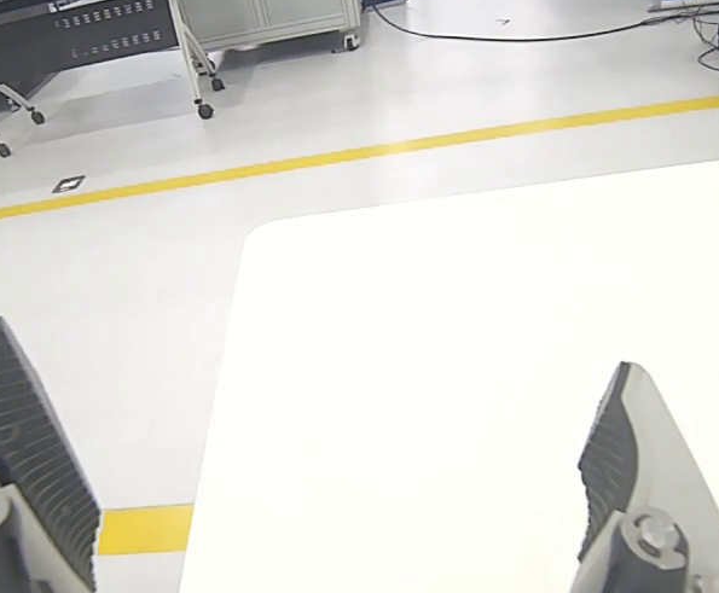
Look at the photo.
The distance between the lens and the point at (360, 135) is 222.5 centimetres.
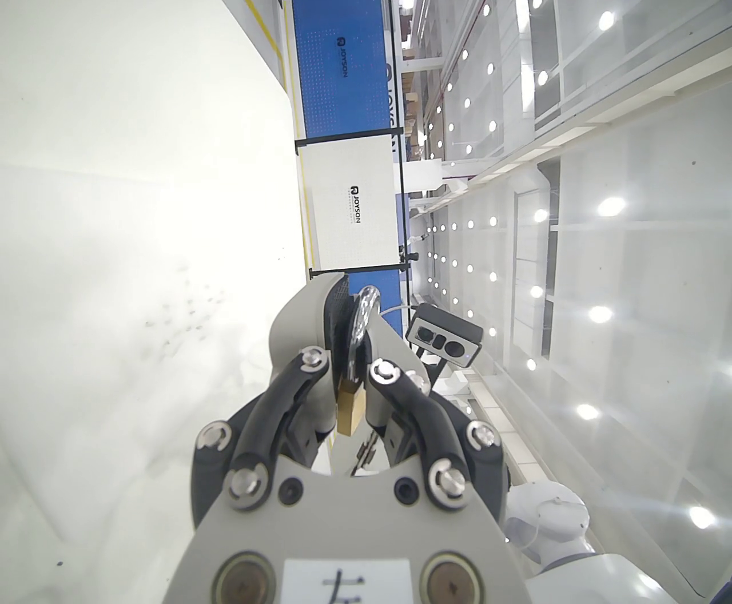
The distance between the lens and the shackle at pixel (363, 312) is 11.8 centimetres.
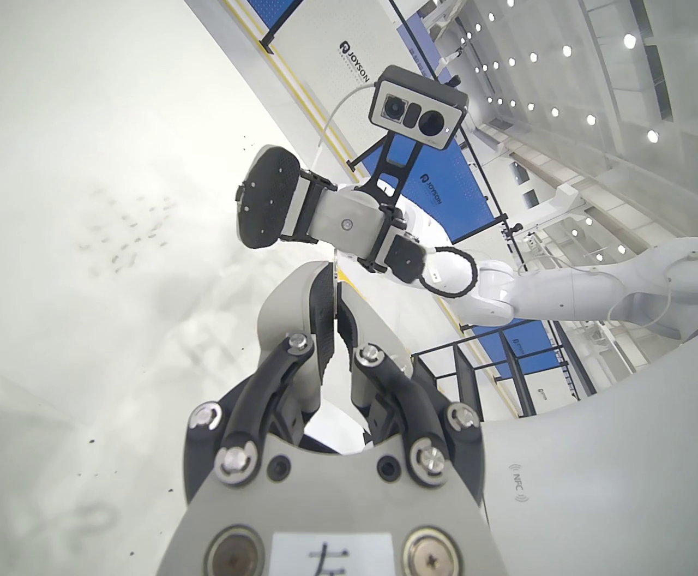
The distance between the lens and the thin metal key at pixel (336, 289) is 12.6 centimetres.
